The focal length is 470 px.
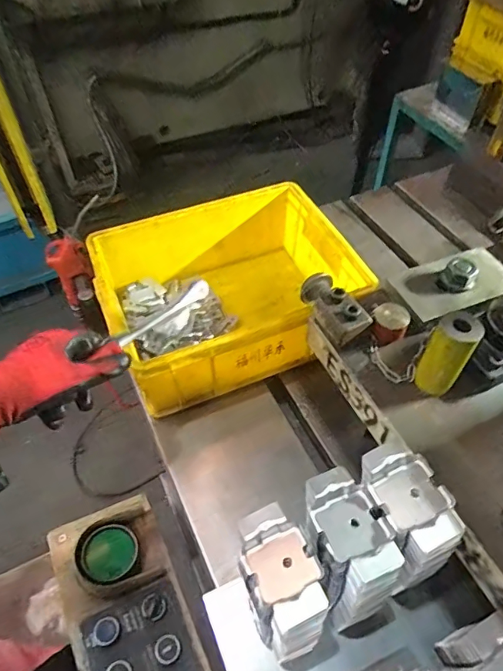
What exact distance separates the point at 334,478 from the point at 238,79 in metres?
2.604

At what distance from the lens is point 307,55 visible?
2.243 meters

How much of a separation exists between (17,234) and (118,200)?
94.5 centimetres

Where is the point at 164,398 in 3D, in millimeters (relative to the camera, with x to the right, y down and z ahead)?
(-116, 84, 626)

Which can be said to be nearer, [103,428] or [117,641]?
[117,641]

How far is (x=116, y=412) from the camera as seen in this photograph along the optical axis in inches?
66.60

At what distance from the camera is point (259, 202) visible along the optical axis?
75.4 cm

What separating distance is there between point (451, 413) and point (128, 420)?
141.0cm

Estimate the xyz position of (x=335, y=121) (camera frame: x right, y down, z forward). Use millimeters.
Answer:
(472, -1199, 2636)

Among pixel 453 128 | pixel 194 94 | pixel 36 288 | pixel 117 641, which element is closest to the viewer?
pixel 117 641

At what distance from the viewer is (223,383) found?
0.647 m

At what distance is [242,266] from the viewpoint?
2.683 ft

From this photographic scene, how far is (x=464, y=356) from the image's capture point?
46.1 cm

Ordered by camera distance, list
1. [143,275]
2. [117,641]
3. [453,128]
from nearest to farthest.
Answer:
[117,641], [143,275], [453,128]

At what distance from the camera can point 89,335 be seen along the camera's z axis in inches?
18.71

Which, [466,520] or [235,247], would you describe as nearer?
[466,520]

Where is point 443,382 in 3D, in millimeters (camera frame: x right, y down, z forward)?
(199, 49, 487)

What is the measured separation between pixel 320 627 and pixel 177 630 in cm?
21.8

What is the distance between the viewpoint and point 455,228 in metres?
0.879

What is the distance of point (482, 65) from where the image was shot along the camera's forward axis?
1.338 metres

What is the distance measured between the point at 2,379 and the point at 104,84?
7.508 ft

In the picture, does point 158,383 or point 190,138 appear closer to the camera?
point 158,383

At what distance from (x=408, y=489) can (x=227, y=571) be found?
0.240m
